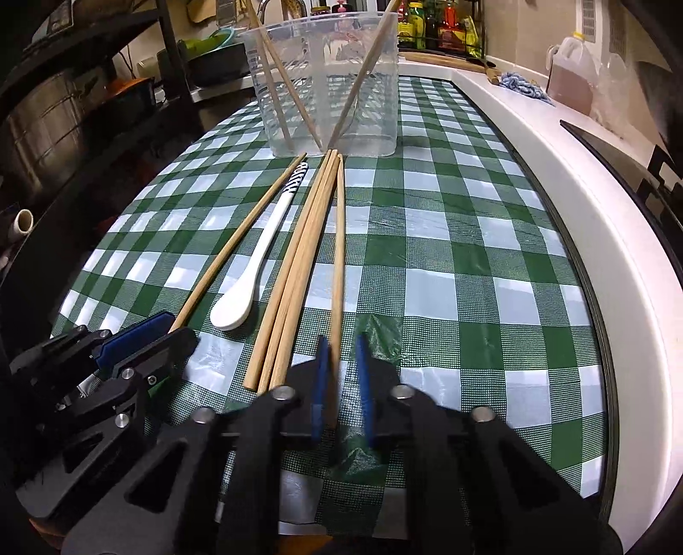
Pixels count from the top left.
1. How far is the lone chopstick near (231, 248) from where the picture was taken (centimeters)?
roughly 18.0 cm
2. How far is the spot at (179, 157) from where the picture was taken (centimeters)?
roughly 33.2 cm
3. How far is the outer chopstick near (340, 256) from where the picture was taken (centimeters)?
roughly 16.6 cm
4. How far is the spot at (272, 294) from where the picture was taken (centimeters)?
roughly 14.9 cm
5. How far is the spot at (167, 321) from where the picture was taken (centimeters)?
roughly 13.9 cm
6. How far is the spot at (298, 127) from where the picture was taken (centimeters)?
roughly 24.2 cm
